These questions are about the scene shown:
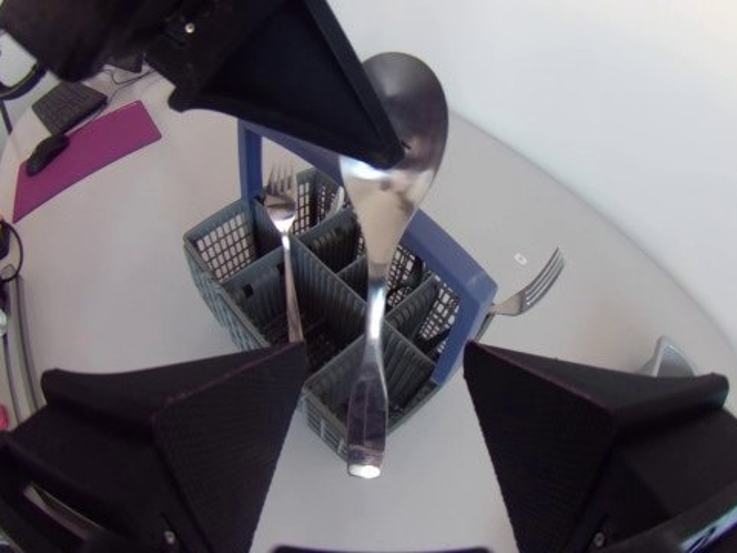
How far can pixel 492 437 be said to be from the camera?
0.089 m

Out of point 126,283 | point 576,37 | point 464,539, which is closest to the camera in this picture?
point 464,539

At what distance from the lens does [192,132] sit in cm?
55.0

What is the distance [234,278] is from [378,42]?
783mm

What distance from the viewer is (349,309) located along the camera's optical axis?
10.48 inches

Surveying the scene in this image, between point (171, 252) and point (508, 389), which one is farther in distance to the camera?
point (171, 252)

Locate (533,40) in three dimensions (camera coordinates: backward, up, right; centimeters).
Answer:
(-48.7, 43.8, 30.2)

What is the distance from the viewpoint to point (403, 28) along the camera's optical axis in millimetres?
675

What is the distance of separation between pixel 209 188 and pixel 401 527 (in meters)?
0.488

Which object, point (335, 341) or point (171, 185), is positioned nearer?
point (335, 341)

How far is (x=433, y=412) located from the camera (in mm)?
320

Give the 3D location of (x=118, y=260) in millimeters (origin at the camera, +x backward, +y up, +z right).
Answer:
(-371, 16, -327)

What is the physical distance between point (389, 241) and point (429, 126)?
0.042 metres

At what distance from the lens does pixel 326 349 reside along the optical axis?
314 mm

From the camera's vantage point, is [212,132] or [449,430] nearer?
[449,430]

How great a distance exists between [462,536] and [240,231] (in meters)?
0.353

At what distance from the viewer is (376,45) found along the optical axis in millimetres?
759

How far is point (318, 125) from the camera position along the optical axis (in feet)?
0.295

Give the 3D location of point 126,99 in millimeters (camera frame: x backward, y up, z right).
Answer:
(-631, 427, -613)

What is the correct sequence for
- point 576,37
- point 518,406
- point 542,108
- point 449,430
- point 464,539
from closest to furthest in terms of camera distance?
point 518,406 < point 464,539 < point 449,430 < point 576,37 < point 542,108

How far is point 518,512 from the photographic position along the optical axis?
7.0 centimetres

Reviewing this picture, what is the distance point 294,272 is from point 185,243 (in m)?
0.098

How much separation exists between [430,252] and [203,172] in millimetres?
463
